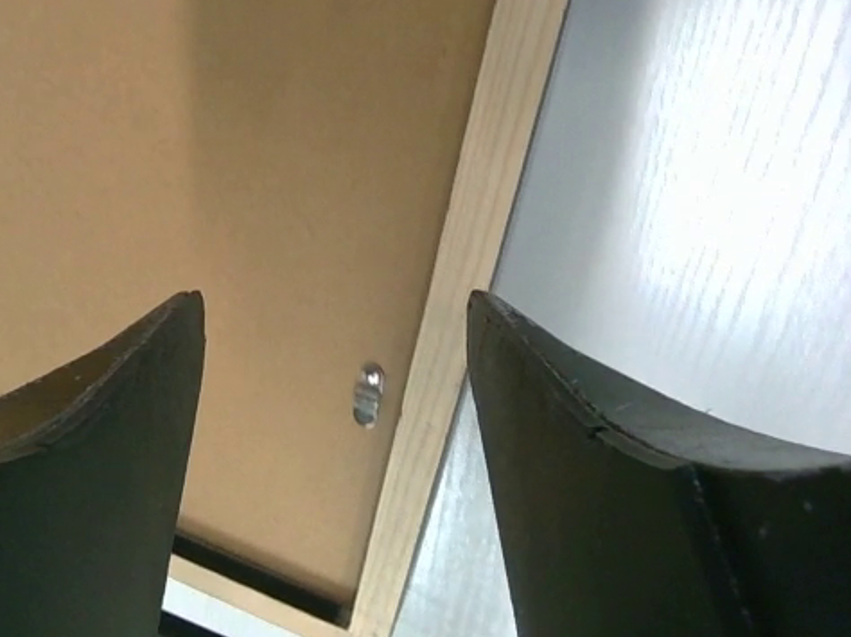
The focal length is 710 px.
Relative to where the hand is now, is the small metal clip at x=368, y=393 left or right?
right
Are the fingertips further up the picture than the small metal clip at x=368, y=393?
yes
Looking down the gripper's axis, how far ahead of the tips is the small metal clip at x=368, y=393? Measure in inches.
0.7
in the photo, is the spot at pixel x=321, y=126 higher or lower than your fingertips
higher
